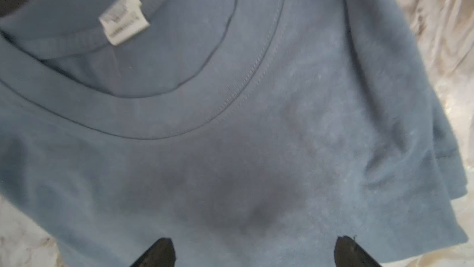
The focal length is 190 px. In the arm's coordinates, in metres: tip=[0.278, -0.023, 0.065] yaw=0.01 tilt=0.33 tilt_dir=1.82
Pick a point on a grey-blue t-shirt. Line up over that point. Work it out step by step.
Grey-blue t-shirt: pixel (252, 108)
Where the gripper would land: (261, 207)
Offset right in the picture: about -0.005 m
Offset up in the picture: about 0.062 m
Picture right, in the arm's axes = (cos(yaw), sin(yaw)) = (cos(0.01), sin(0.01)) = (1.000, 0.010)
Picture up, in the arm's axes = (-sin(yaw), cos(yaw)) = (-0.010, 1.000)
Move = offset right * picture right + offset up * picture up = -0.005 * (1.000, 0.010) + 0.062 * (-0.010, 1.000) = (-0.006, 0.062) m
Goal = tip + move = (0.278, -0.023) + (-0.006, 0.062) = (0.272, 0.039) m
Distance to move = sqrt((-0.006)^2 + 0.062^2) = 0.062 m
Lined up to begin with (within 0.02 m)? 0.062 >= 0.02, so no
